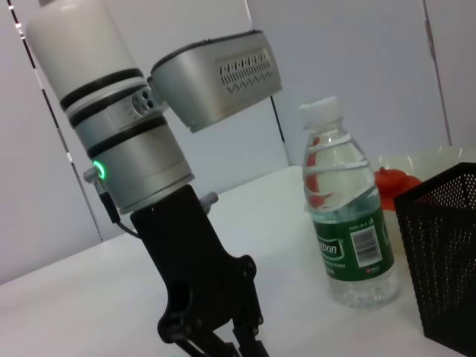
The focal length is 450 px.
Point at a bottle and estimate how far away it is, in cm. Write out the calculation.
Position in the image: (348, 223)
Edge pixels: (315, 102), (373, 306)
Size in the image = √((373 - 315)² + (306 - 102)²) = 212 px
Physical size ≈ 17.8 cm
Distance from the camera = focal length · physical size / size in the image = 450 · 17.8 / 212 = 37.8 cm
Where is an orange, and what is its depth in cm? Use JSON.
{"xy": [392, 181], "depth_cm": 48.3}
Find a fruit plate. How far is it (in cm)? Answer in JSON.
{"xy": [432, 158], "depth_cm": 56.7}
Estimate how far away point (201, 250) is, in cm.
28.1
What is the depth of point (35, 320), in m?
0.57
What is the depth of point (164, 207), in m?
0.27
